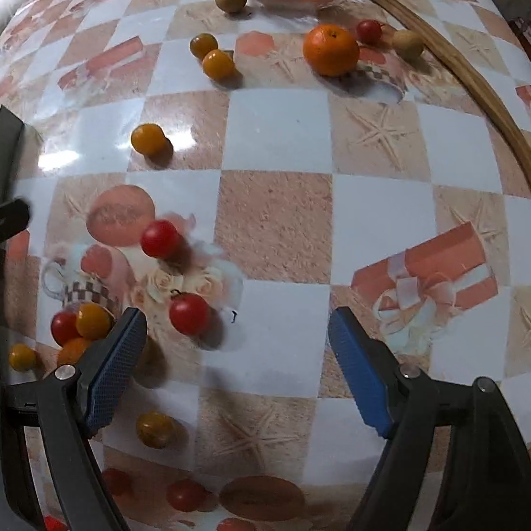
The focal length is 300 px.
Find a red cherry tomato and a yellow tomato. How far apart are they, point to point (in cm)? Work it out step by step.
Red cherry tomato: at (189, 314), depth ≈ 14.0 cm
Yellow tomato: at (147, 139), depth ≈ 16.9 cm
Gap across the image ≈ 10.3 cm
Depth gap = 16.9 - 14.0 = 2.9 cm
Straight-line distance = sqrt(gap across the image^2 + depth gap^2) = sqrt(10.3^2 + 2.9^2) = 10.7 cm
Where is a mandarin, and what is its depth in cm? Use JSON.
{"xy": [330, 45], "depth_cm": 15.0}
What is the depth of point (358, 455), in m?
0.125
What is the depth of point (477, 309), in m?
0.130
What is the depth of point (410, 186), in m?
0.153
